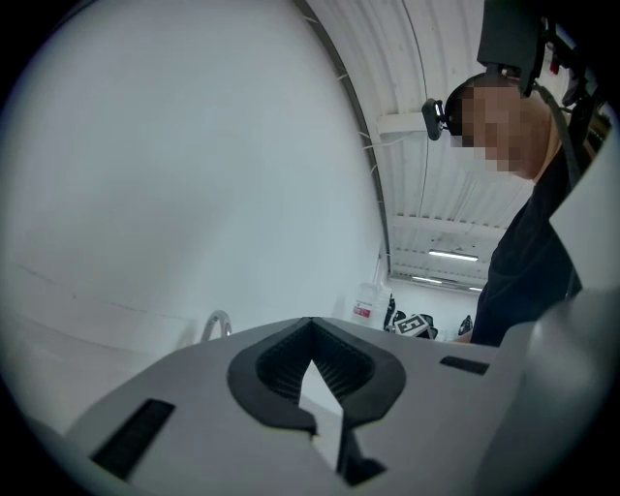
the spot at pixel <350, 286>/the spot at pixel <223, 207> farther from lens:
spot at pixel <350, 286>
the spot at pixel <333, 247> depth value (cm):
104.8
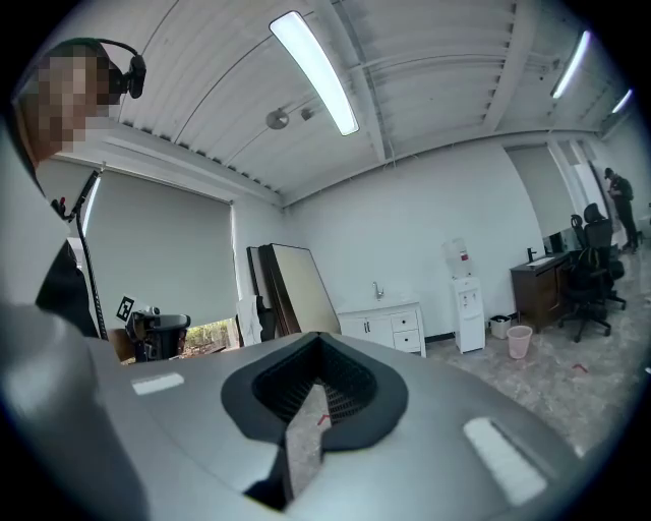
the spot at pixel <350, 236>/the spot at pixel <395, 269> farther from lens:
spot at pixel <350, 236>
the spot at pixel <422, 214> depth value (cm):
195.6
